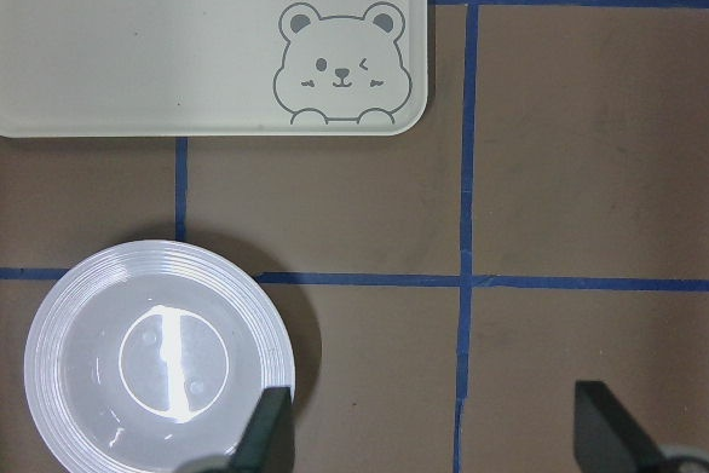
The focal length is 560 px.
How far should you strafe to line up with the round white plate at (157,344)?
left by 21.0cm
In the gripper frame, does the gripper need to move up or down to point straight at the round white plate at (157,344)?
down
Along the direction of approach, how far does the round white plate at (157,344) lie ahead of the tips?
30.9cm
